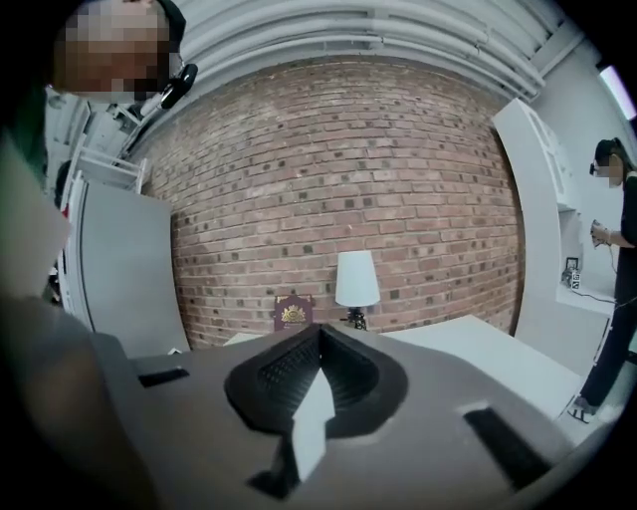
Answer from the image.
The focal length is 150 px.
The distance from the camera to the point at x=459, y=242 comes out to 56.0 cm.
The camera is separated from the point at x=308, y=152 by 62.6 cm.
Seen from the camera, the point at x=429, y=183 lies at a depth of 57.1 cm.
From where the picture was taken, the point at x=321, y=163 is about 62.2 cm away.
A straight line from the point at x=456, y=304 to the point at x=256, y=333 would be 100.9 cm long.
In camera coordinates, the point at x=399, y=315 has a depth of 59.7 cm.
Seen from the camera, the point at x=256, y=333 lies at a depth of 66.7 cm.
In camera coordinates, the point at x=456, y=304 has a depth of 56.5 cm.
